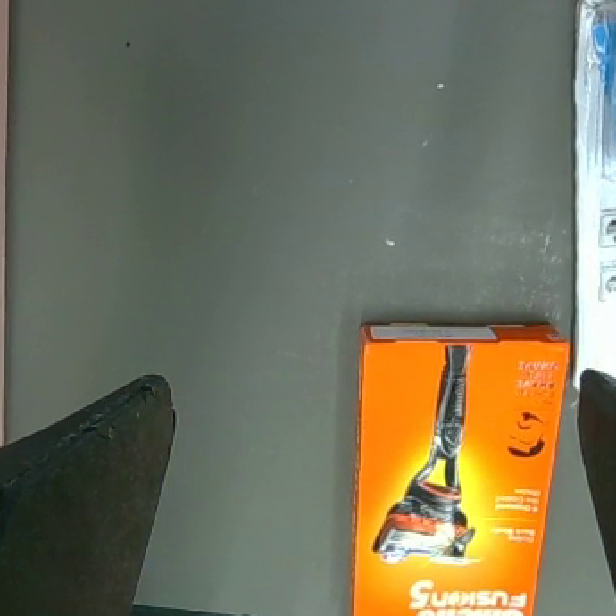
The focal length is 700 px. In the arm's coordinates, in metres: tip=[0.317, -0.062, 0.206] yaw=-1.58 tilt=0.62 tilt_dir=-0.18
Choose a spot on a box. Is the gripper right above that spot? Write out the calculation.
Box: at (459, 402)
Where the gripper would land: (327, 239)
Gap right in the picture: about 0.061 m
Gap up in the picture: about -0.078 m
Picture right, in the arm's axes = (cos(yaw), sin(yaw)) = (cos(-1.58), sin(-1.58)) = (-0.009, -1.000)
Picture up, in the arm's axes = (-sin(yaw), cos(yaw)) = (1.000, -0.009)
Move = gap right * picture right + gap up * picture up = 0.061 * (-0.009, -1.000) + (-0.078) * (1.000, -0.009) = (-0.079, -0.060) m
Target = tip + move = (0.317, -0.062) + (-0.079, -0.060) = (0.238, -0.122) m
Distance to move = sqrt((-0.079)^2 + (-0.060)^2) = 0.099 m
Lined up (within 0.02 m)? 0.099 >= 0.02, so no
